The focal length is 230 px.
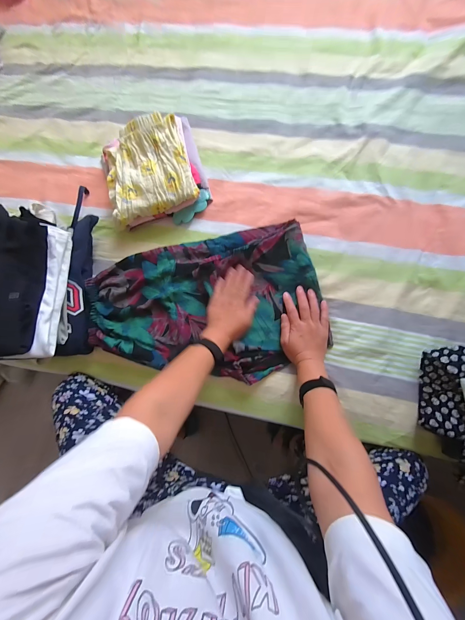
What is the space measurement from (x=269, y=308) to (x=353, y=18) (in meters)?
0.802

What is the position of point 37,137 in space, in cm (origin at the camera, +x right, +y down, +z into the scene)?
(-56.0, -49.4, 67.1)

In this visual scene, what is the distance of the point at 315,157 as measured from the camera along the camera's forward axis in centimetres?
56.7

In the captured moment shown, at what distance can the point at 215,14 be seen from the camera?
2.152 feet

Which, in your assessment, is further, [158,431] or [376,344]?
[376,344]

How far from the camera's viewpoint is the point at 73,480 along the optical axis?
0.191 metres

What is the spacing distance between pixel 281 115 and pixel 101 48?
605mm

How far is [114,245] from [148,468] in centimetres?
52.3

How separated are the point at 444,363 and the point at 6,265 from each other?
843 millimetres

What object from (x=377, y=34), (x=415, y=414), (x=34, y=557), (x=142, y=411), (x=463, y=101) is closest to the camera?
(x=34, y=557)

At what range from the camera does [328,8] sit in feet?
2.027

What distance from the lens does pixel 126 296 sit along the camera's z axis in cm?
56.0

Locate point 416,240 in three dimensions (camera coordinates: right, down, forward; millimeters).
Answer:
(411, -156, 521)

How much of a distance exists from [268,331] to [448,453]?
1.331 feet

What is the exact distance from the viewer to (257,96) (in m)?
0.609

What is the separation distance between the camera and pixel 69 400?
0.529 metres

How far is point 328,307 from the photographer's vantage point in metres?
0.530

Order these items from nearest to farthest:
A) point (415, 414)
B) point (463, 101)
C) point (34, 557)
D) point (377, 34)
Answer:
point (34, 557) < point (415, 414) < point (463, 101) < point (377, 34)

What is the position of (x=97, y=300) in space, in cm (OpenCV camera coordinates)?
(-31.8, -2.2, 55.1)

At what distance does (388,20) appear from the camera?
0.605 metres

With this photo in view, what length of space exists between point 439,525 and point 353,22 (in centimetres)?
165.7

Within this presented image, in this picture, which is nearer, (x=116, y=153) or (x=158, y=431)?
(x=158, y=431)

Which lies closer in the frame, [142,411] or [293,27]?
[142,411]
